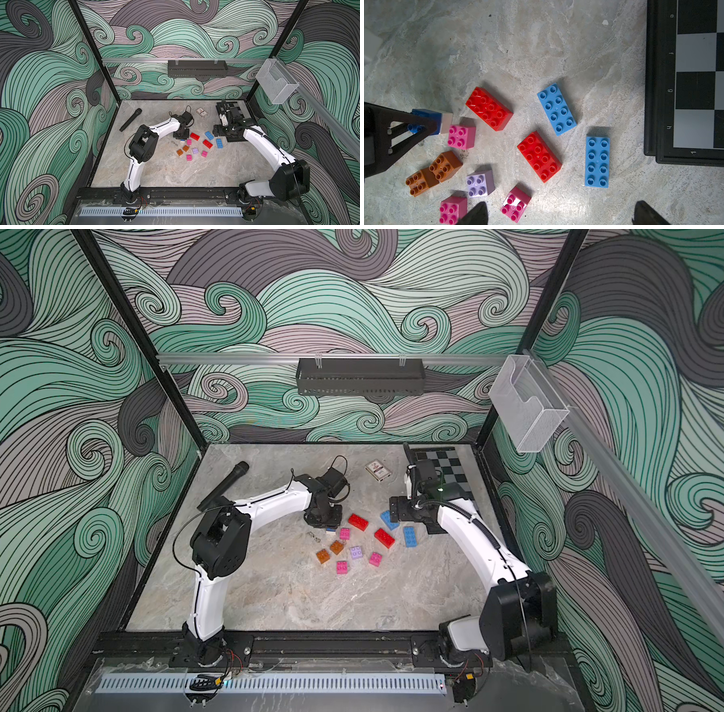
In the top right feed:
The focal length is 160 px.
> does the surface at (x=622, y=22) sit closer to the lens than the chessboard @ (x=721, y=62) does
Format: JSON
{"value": false}
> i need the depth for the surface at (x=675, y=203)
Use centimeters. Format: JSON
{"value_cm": 20.0}
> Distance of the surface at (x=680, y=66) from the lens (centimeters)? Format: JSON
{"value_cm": 16.7}
